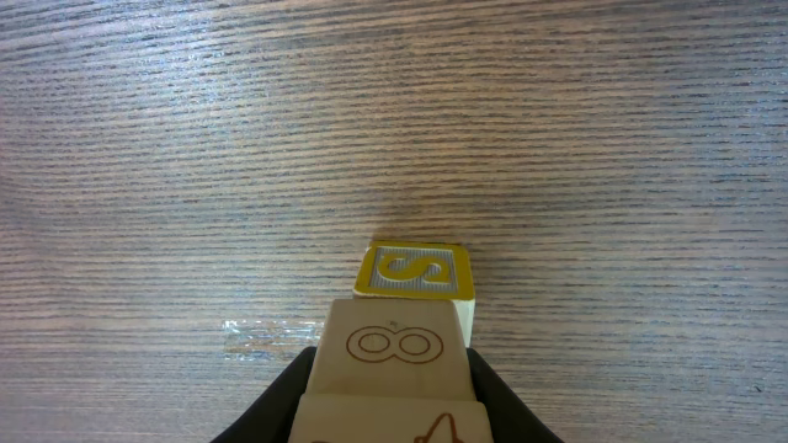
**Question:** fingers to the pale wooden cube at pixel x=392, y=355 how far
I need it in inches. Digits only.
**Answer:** 0.7

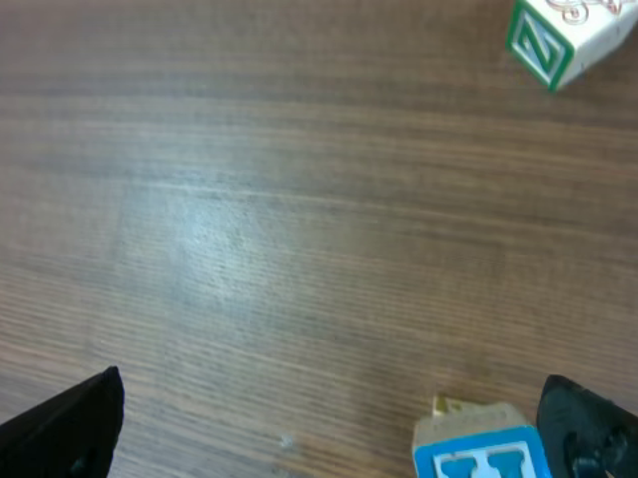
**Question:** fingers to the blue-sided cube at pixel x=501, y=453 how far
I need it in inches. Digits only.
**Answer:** 1.7

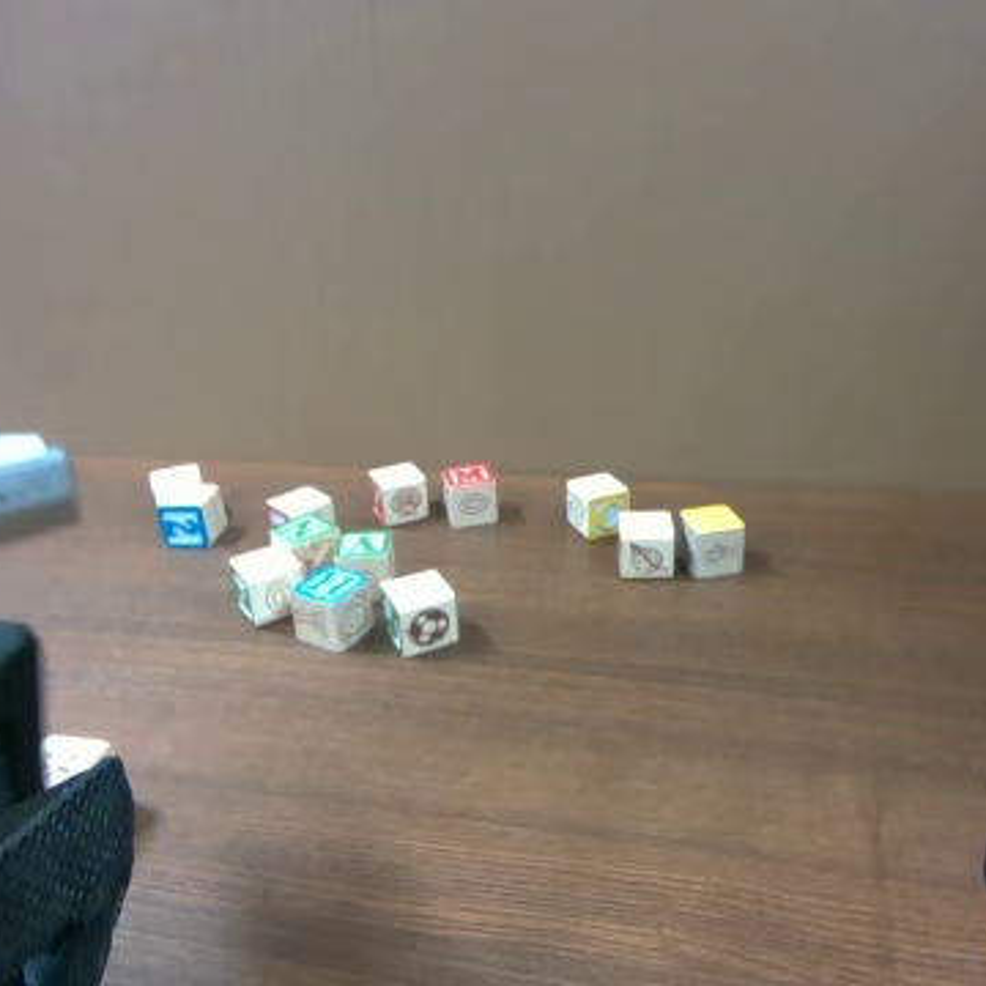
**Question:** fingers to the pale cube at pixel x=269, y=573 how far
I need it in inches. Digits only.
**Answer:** 15.9

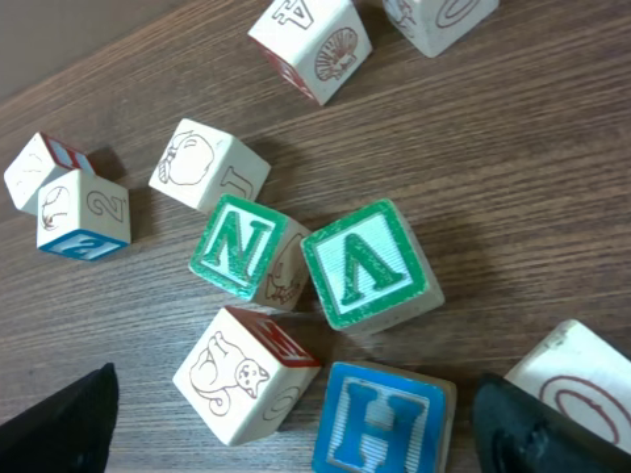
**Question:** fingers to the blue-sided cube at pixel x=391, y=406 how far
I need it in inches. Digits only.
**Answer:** 1.1

